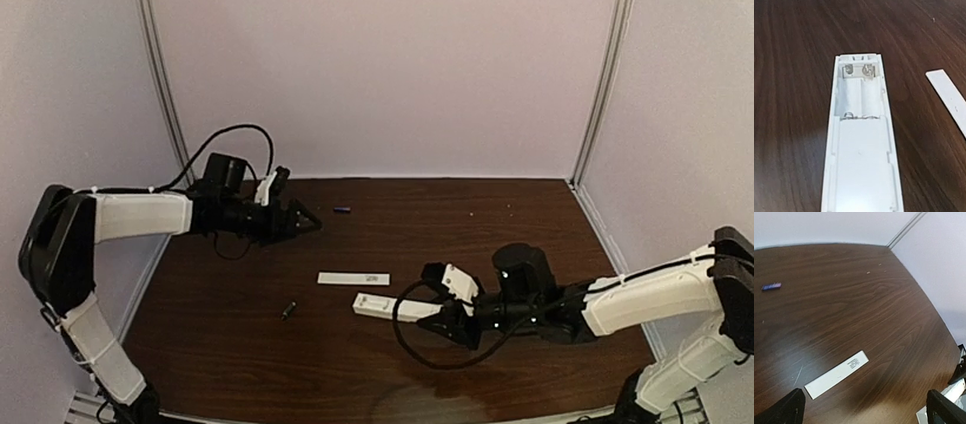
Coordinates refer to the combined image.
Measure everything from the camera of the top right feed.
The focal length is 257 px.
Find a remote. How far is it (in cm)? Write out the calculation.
Pixel: (861, 183)
Edges: (823, 174), (899, 174)
Size in the image = 899 - 823 = 76 px
Actual size: about 2.8 cm
Distance = focal length * actual size / size in the image = 257 * 2.8 / 76 = 9.5 cm
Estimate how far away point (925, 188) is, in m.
0.234
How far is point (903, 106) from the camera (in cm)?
29.9
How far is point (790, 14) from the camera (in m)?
0.437
